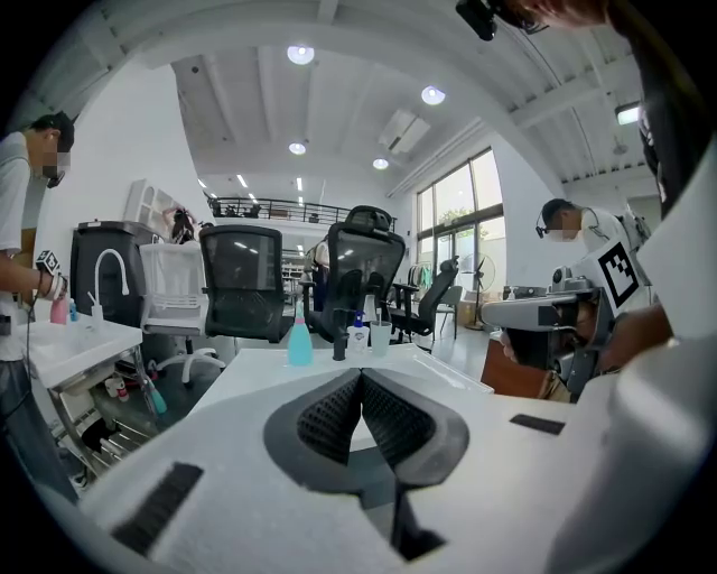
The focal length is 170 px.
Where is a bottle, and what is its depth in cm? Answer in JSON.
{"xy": [356, 332], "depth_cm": 55.6}
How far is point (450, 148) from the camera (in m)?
3.62
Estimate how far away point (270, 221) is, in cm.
508.4
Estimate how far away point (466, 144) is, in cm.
326.2
